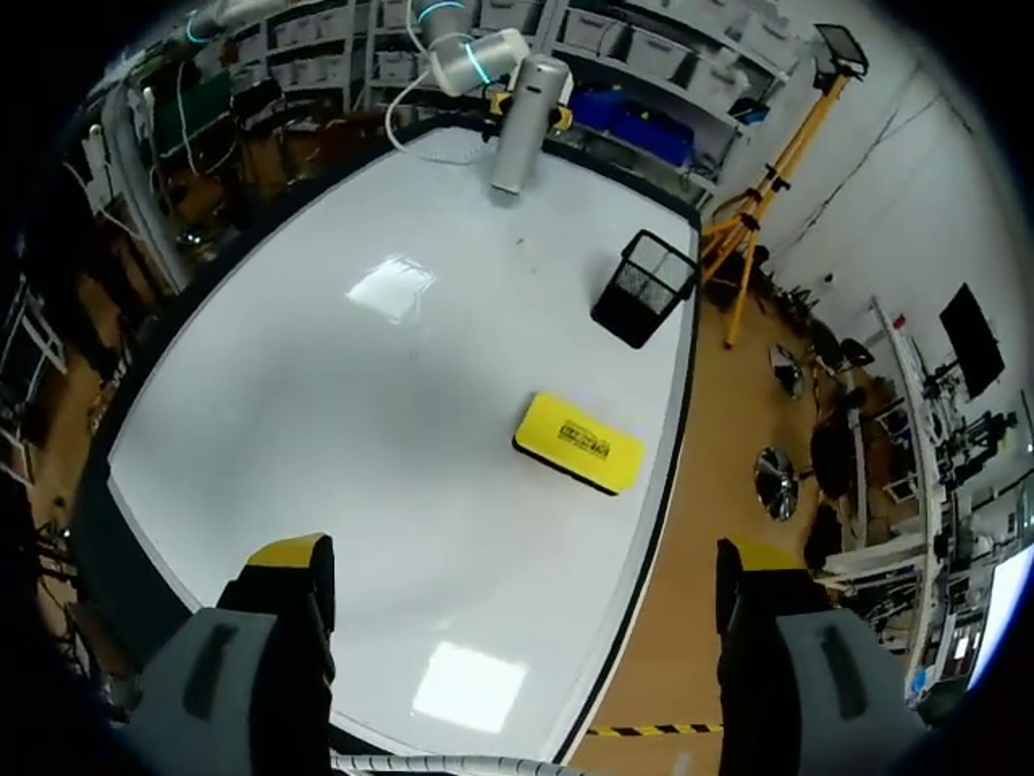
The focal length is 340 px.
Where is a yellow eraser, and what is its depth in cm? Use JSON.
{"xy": [558, 435], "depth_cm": 28.4}
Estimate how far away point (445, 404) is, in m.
0.299
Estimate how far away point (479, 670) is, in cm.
20.4
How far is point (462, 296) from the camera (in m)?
0.357
